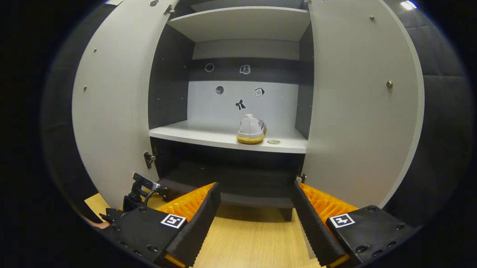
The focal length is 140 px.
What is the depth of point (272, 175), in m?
0.519
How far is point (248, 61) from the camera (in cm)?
55.4
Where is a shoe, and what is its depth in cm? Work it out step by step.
Pixel: (253, 126)
Edges: (239, 126), (264, 134)
Span in pixels = sqrt((264 - 239)**2 + (134 - 126)**2) = 26 px
Real span ~ 6.5 cm
Distance from the camera = focal length * real span / span in pixels = 140 * 6.5 / 26 = 35.0 cm
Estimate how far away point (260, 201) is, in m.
0.356
